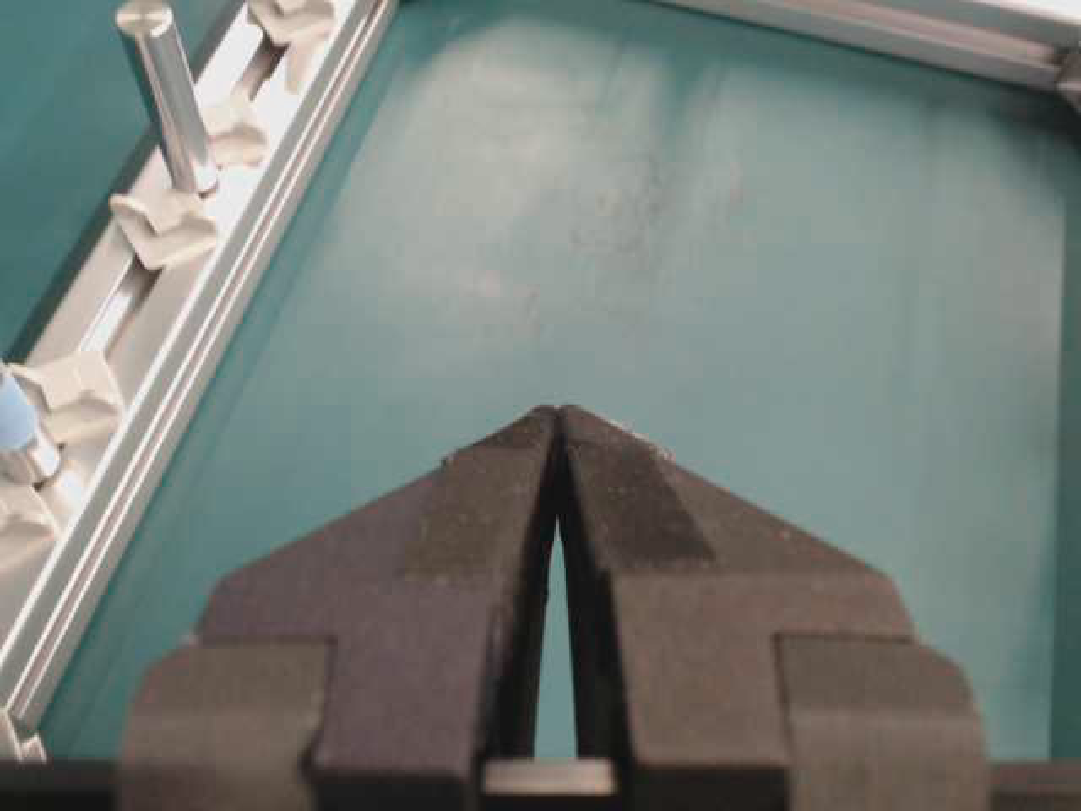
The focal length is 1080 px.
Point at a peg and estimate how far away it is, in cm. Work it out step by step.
Location: (171, 103)
Edges: (144, 105), (195, 87)
Size in the image = √((195 - 144)² + (105 - 87)²) = 54 px
Actual size ≈ 1.2 cm
Distance = focal length · actual size / size in the image = 1080 · 1.2 / 54 = 24.0 cm
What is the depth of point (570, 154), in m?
0.32
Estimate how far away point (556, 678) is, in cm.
24.1
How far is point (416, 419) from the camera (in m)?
0.27
